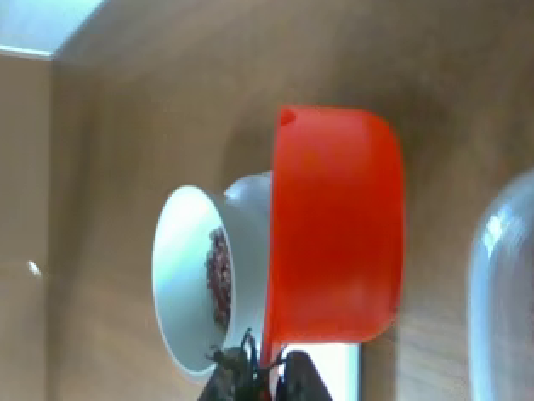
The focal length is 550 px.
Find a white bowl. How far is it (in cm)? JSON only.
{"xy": [181, 276], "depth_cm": 40.9}
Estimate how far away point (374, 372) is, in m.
0.334
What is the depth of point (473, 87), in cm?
28.5
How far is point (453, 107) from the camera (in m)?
0.295
